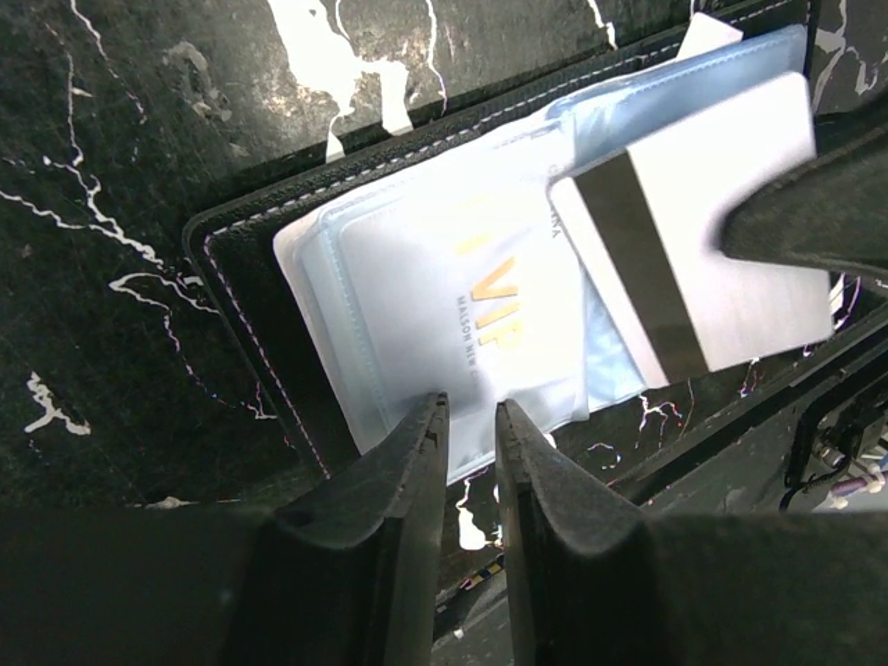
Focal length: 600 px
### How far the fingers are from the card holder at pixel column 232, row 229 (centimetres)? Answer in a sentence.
The separation between the fingertips and the card holder at pixel column 232, row 229 measures 7 centimetres.

